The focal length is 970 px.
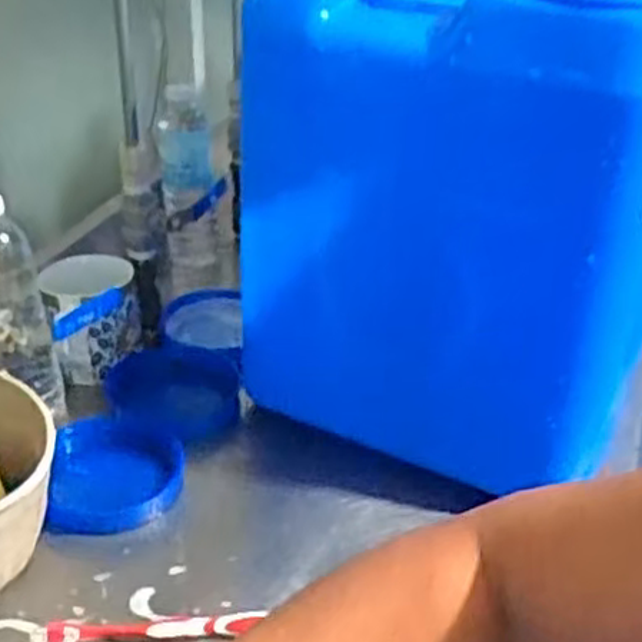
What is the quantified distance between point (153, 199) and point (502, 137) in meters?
0.437

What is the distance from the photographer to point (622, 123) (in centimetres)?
62.7

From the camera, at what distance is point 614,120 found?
2.058 ft

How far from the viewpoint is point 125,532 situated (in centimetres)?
73.9

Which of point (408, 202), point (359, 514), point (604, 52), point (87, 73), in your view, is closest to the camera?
point (604, 52)

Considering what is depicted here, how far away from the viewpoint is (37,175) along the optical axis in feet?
4.009

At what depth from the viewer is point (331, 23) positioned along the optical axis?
0.688 m

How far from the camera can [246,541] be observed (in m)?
0.739

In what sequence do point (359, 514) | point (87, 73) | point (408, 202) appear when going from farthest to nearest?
point (87, 73), point (359, 514), point (408, 202)

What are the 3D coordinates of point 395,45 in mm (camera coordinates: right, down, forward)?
(51, -189, 676)

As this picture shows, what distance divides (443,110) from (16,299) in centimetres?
39.9

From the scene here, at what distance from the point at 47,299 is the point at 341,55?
14.17 inches

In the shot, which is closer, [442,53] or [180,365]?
[442,53]

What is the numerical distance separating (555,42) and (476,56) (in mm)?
49

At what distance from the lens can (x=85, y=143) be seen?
1185mm

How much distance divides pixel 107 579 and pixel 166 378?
0.708 ft

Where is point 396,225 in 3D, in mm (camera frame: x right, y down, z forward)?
(53, -67, 687)

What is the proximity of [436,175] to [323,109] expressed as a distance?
88mm

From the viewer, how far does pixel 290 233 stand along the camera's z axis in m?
0.721

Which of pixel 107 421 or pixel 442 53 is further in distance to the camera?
pixel 107 421

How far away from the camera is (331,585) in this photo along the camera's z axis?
1.316 feet

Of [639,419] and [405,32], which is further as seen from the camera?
[639,419]

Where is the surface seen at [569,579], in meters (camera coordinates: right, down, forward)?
(0.089, 0.093, 0.347)
